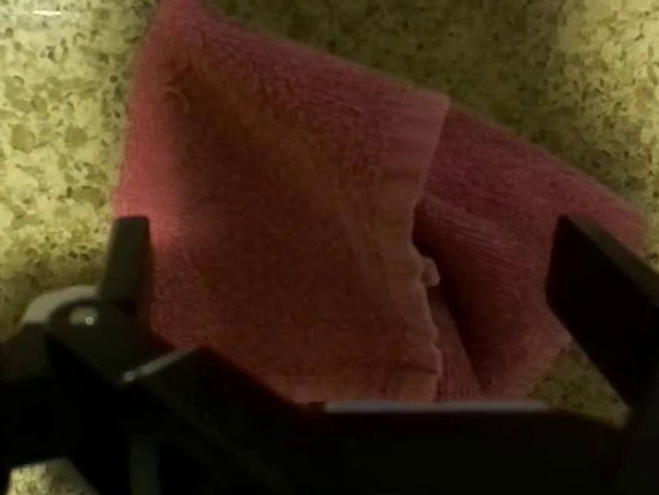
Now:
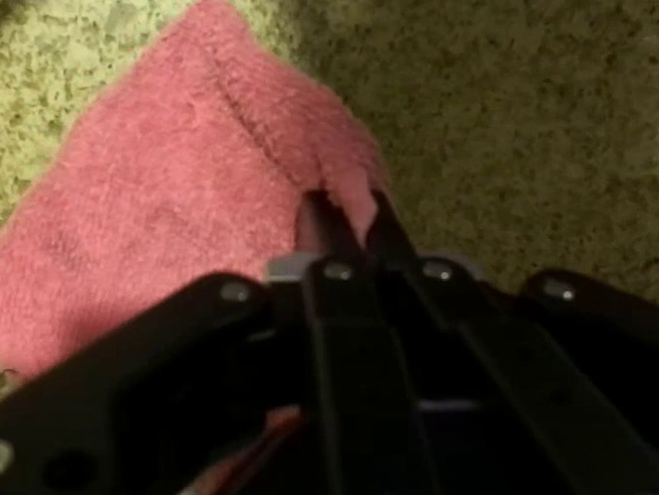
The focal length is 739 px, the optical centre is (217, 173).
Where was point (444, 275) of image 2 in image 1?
on the gripper
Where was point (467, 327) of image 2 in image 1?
on the gripper
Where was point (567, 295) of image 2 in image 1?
on the gripper
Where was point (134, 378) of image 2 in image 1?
on the gripper
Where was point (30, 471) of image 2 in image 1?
on the gripper
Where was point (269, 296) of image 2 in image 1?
on the gripper
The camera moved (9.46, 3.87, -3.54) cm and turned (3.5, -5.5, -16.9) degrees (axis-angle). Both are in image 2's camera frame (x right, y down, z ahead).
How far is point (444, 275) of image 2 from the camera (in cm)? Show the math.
Same point in image 1: it moves with the camera, so can't triangulate
Depth: about 12.8 cm
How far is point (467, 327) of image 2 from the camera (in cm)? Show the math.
Same point in image 1: it moves with the camera, so can't triangulate
Depth: about 10.7 cm
